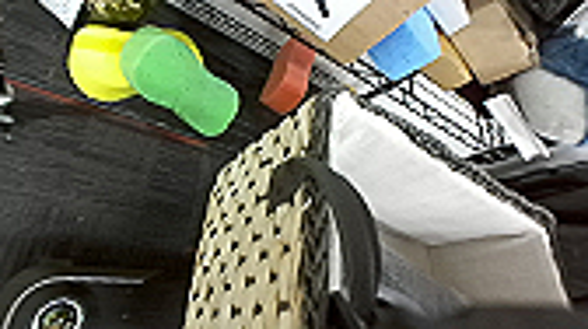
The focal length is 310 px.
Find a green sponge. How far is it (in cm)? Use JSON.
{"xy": [166, 75], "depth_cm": 52.2}
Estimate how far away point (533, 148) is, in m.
0.590
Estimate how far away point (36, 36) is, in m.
0.644
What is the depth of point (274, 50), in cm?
101.3
